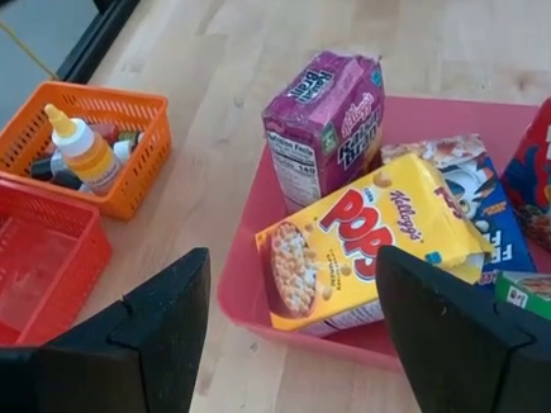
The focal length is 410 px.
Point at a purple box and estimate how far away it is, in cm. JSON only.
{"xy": [323, 113], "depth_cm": 23.2}
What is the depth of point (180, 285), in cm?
8.1
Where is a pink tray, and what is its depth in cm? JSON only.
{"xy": [419, 119], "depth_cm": 30.9}
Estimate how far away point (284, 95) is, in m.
0.252
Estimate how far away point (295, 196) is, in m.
0.291
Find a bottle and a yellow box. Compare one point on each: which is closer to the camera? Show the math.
Bottle: at (81, 146), depth ≈ 30.3 cm
Yellow box: at (394, 209), depth ≈ 23.5 cm
Depths: 23.5 < 30.3
Answer: yellow box
